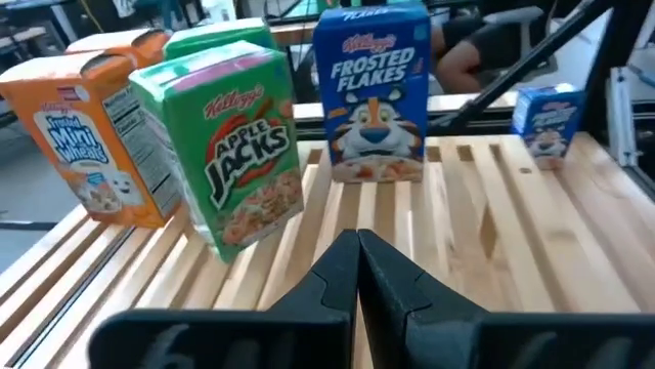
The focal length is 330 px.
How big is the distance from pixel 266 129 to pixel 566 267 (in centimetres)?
19.1

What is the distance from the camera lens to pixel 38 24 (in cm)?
307.0

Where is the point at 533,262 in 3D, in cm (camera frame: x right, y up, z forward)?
(11.9, -4.4, 19.2)

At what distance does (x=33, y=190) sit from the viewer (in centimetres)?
218.2

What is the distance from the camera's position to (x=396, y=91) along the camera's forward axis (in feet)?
0.73

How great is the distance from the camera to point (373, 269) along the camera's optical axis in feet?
0.26

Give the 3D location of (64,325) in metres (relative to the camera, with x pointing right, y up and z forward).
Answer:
(-0.163, -0.085, 0.202)

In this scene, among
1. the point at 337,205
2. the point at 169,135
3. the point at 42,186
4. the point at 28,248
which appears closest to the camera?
the point at 169,135

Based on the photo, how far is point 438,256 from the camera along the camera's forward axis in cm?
20.5

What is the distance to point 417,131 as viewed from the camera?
0.24m

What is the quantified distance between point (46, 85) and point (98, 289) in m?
0.13

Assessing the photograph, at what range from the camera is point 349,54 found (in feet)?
0.69

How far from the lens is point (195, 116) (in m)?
0.17

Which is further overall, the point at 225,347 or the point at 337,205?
the point at 337,205

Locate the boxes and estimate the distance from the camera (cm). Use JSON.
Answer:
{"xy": [251, 154], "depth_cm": 20.3}

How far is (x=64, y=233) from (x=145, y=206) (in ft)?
0.29

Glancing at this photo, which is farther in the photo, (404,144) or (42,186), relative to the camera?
(42,186)

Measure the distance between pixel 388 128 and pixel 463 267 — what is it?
0.11m
